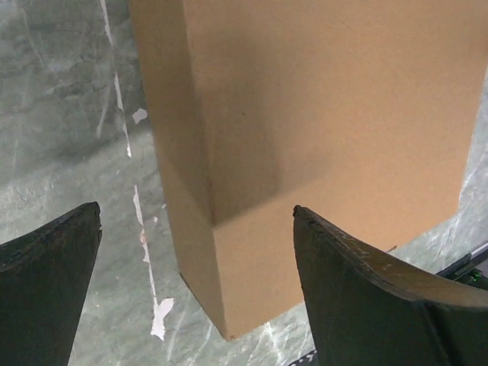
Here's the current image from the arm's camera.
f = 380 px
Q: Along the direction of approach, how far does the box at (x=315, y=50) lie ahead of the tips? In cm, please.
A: 4.8 centimetres.
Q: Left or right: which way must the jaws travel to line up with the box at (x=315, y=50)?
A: Right.
